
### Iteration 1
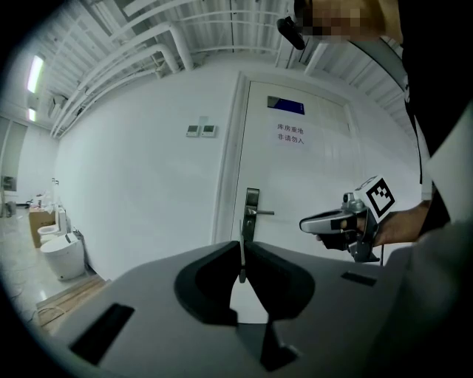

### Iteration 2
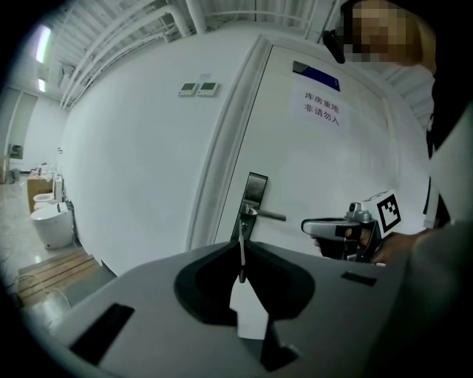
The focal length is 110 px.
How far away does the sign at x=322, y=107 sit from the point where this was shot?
38.0 centimeters
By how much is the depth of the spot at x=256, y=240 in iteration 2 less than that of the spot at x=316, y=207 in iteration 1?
21.3 centimeters
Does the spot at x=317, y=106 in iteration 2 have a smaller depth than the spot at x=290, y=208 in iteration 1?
yes
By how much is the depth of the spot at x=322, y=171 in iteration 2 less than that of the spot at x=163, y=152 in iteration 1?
29.2 centimeters
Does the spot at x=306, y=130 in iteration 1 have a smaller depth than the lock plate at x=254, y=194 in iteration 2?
no
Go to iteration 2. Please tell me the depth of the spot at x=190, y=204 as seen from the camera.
42.3 centimeters
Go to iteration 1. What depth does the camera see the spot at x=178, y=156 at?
67.3 centimeters
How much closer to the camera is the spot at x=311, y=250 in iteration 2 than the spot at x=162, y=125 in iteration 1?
30.9 centimeters
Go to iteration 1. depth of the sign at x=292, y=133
66.6 centimeters
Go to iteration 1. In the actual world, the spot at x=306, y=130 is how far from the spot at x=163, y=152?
101.6 centimeters
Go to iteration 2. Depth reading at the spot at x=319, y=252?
38.5 centimeters
